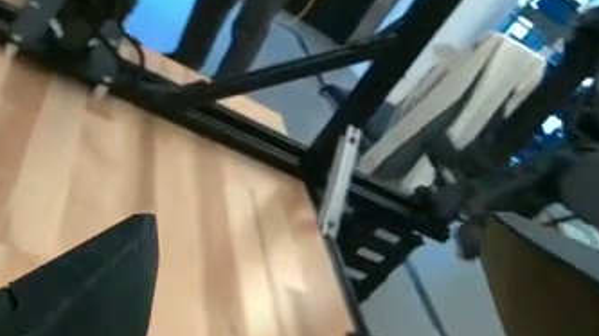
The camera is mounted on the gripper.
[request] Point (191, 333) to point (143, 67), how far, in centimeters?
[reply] 39.6 cm
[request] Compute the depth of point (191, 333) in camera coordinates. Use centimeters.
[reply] 48.0 cm
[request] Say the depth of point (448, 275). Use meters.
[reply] 3.113 m
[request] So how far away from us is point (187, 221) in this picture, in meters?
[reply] 0.596 m
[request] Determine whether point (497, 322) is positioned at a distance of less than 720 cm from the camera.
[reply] yes
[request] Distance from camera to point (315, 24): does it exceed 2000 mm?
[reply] yes
